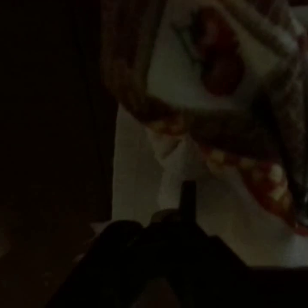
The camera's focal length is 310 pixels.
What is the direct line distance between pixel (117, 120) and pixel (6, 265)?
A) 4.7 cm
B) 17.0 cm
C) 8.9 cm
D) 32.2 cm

B)

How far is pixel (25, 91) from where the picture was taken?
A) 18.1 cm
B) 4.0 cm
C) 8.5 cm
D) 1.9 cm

A)

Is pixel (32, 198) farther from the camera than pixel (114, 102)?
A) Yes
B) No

A)

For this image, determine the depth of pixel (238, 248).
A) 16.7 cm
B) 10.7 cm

A)

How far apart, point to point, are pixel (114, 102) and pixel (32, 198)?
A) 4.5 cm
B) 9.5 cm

B)

